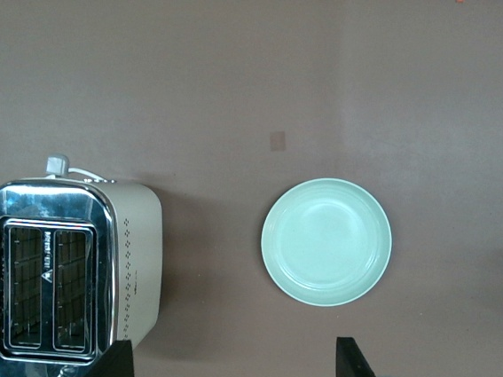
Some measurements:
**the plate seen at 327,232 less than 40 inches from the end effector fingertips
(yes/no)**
Yes

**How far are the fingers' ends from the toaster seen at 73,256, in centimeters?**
About 32 centimeters straight-line.

